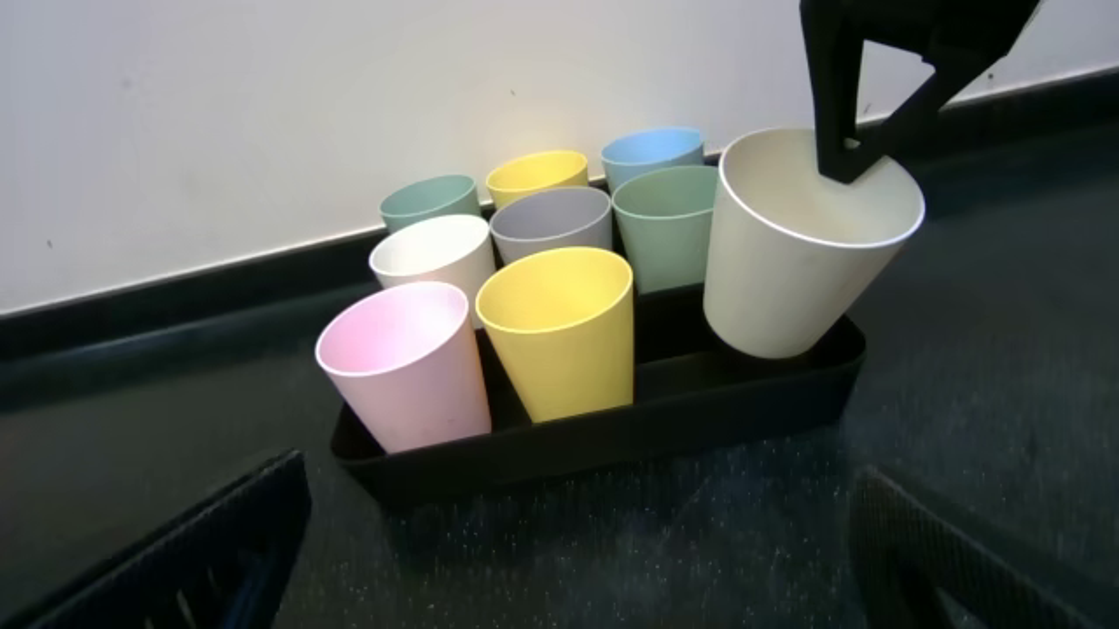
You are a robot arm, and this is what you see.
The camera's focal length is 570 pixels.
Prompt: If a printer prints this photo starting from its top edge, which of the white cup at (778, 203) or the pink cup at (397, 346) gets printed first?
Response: The white cup

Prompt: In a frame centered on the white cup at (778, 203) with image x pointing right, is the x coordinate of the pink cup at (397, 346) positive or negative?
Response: Negative

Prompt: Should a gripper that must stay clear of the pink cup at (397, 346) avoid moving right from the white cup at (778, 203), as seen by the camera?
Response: No

